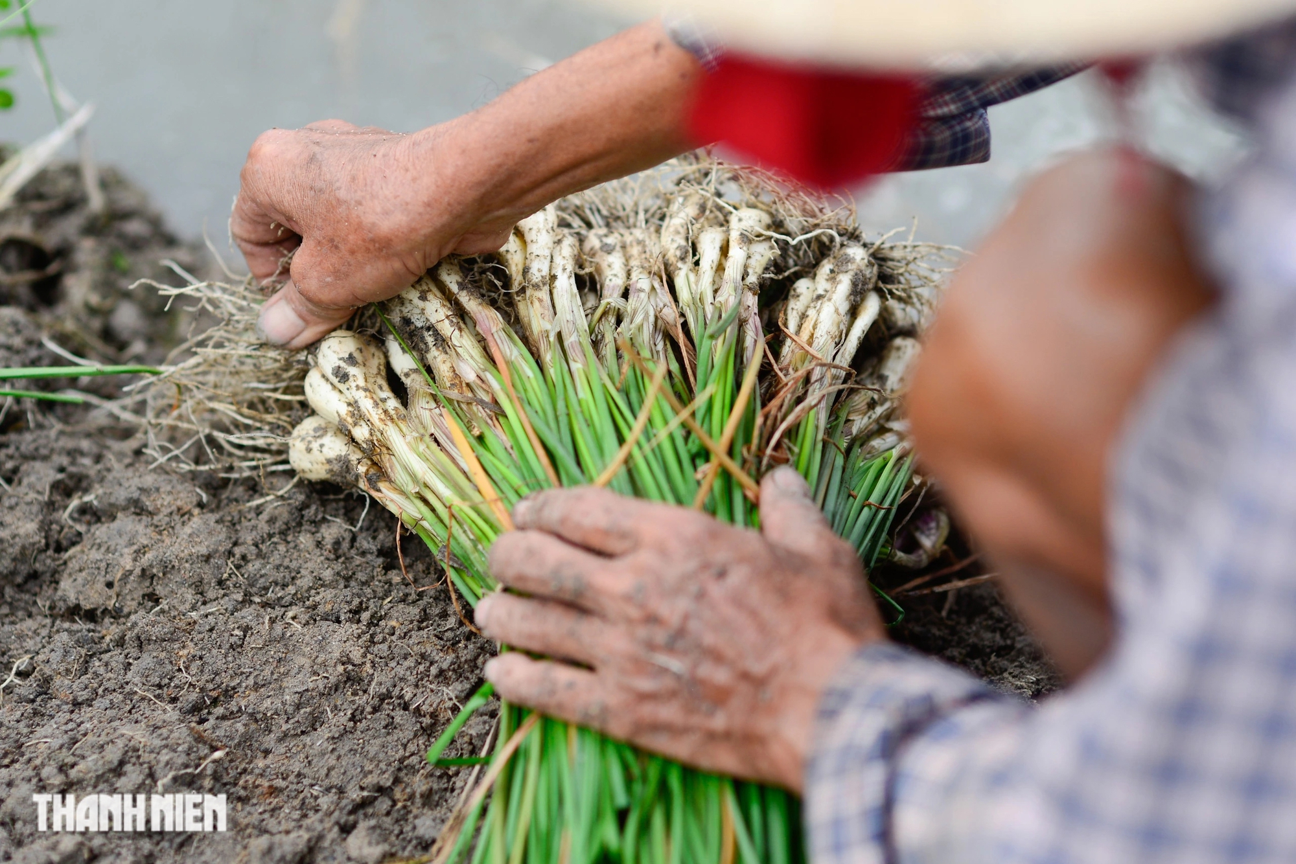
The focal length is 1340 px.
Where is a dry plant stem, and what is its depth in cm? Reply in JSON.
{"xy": [728, 429], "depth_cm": 63.9}
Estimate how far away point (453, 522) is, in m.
0.68
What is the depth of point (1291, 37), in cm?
39.9
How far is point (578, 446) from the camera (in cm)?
65.6
